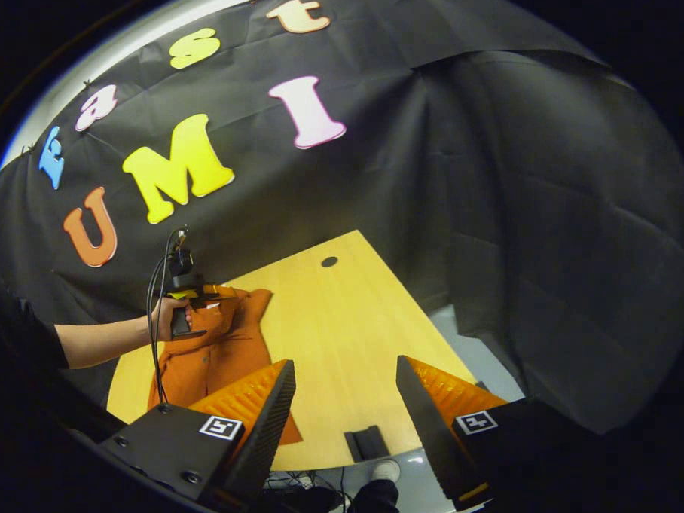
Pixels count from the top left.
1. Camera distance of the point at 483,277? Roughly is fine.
86 centimetres
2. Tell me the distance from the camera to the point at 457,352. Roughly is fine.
103 centimetres
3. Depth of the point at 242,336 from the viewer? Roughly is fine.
57 centimetres
